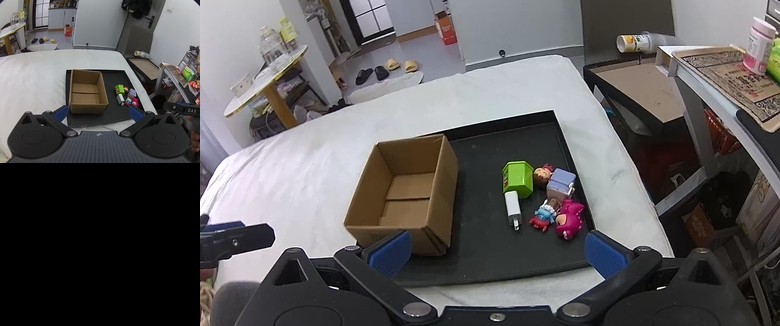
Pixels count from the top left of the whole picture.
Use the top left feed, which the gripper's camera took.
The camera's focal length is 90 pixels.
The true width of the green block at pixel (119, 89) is 0.050 metres.
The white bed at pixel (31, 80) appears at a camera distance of 0.472 metres.
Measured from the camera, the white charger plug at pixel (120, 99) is 0.480 metres away.
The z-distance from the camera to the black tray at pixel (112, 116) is 0.435 metres.
